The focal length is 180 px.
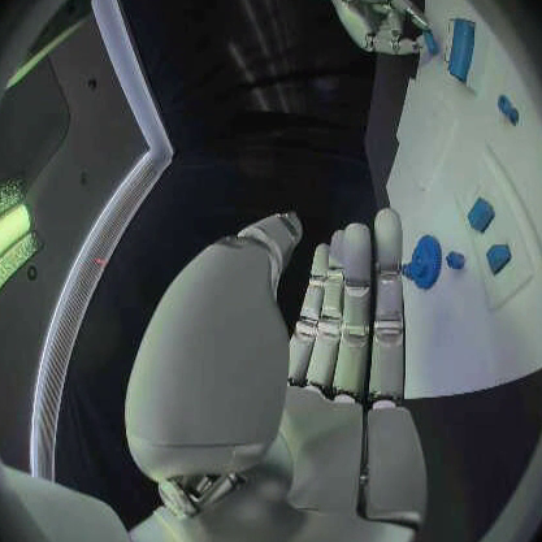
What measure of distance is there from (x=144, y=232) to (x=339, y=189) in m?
1.312

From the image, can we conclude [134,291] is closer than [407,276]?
No

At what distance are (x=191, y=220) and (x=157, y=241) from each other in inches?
10.39

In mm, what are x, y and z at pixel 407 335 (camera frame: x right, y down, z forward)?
(230, 84, 235)

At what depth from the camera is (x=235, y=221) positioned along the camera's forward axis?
943mm

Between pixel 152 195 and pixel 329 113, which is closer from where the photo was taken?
pixel 329 113

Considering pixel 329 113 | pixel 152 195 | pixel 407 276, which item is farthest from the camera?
pixel 152 195

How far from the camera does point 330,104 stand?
0.847m

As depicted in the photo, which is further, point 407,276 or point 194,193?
point 194,193

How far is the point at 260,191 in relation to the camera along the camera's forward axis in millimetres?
994

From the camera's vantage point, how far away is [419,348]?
0.193 m

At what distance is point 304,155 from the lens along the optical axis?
3.456ft

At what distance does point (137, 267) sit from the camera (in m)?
0.964

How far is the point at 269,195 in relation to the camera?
973 mm

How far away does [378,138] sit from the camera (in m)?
0.444

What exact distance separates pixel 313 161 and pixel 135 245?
1303 mm

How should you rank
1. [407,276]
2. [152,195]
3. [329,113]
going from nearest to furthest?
[407,276] < [329,113] < [152,195]

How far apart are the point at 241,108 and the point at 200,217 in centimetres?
71.0

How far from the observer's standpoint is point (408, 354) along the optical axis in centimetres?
21.8

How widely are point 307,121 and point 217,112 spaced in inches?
27.33

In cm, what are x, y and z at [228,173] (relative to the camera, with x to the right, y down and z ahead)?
(-29.1, -53.7, 112.1)

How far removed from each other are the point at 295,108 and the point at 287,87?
0.120 m

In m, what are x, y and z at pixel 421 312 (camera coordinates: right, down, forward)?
(0.225, 0.047, 0.202)
